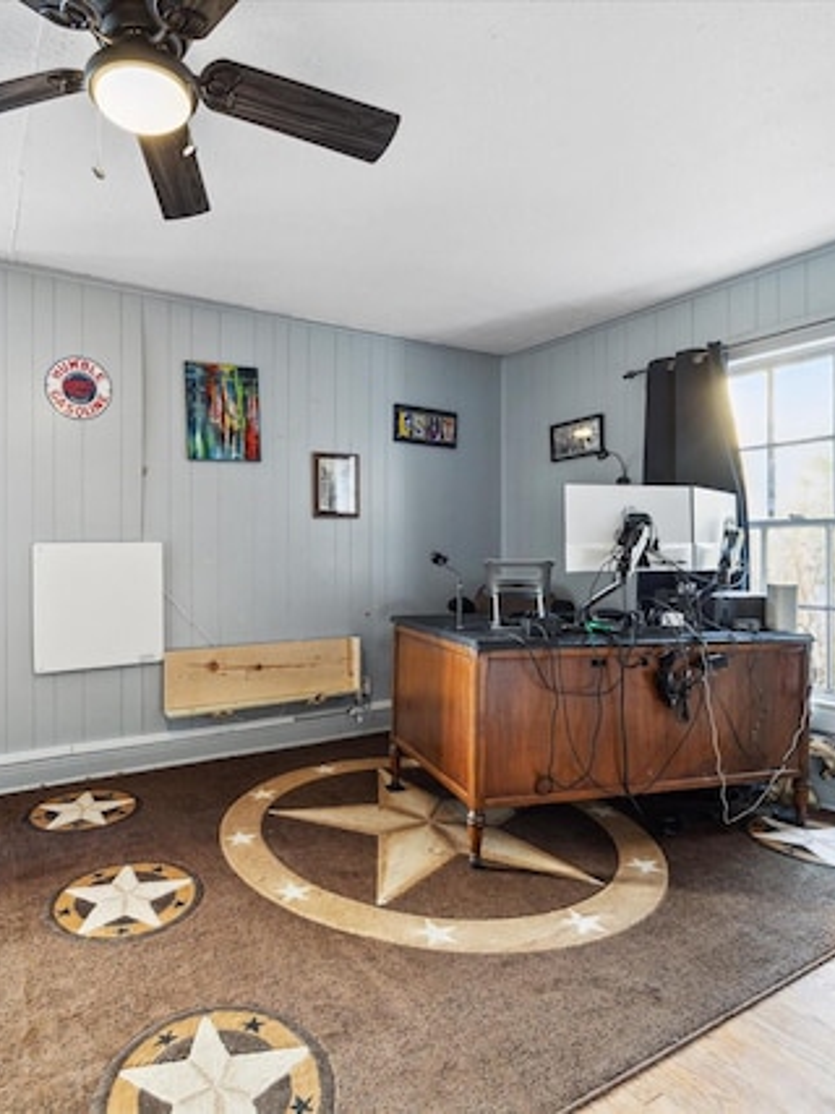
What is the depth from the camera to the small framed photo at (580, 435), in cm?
406.2
